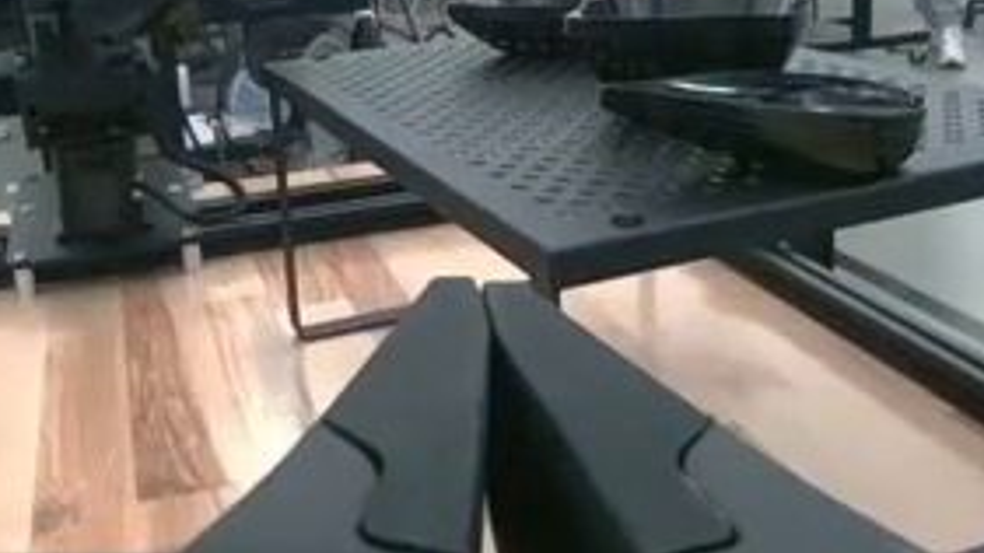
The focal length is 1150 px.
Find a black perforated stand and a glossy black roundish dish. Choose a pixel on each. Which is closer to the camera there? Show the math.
Black perforated stand: at (593, 197), depth ≈ 36.5 cm
Glossy black roundish dish: at (716, 26), depth ≈ 44.8 cm
Compare the depths: 36.5 < 44.8
Answer: black perforated stand
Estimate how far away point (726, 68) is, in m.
0.45
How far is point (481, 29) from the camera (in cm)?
59.2
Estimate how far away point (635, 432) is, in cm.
7.4
